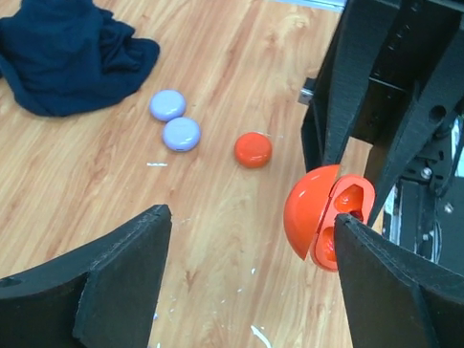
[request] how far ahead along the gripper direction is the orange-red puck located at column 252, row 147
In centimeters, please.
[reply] Around 24.9 centimeters
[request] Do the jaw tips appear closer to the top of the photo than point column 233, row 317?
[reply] Yes
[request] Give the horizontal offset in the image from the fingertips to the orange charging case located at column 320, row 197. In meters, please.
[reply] 0.031 meters right
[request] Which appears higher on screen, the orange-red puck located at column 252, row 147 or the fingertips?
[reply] The orange-red puck located at column 252, row 147
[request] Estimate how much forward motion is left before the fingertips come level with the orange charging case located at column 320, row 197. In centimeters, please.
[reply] Around 1.6 centimeters
